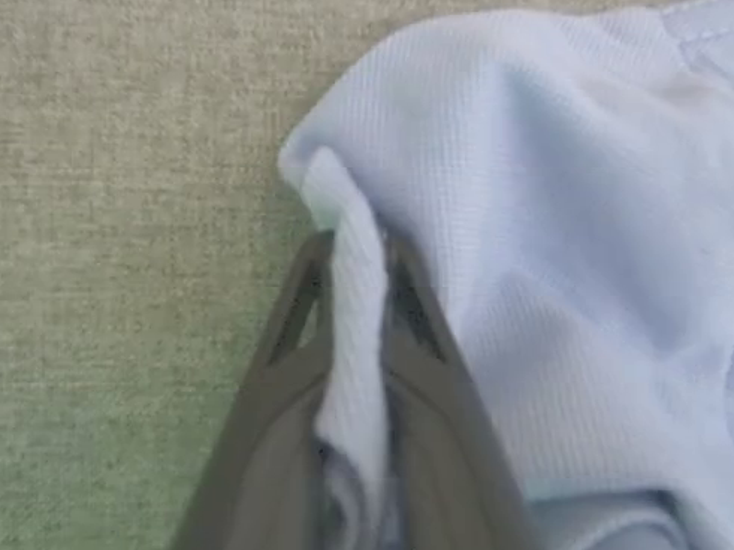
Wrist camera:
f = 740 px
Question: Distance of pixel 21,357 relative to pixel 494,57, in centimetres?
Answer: 8.4 cm

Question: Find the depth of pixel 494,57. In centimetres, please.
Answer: 10.9 cm

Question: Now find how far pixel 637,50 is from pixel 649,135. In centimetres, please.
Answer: 1.9 cm

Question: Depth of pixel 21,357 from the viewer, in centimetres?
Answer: 10.7 cm

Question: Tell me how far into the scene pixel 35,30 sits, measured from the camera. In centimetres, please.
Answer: 10.8 cm

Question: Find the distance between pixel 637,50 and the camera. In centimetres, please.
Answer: 12.7 cm

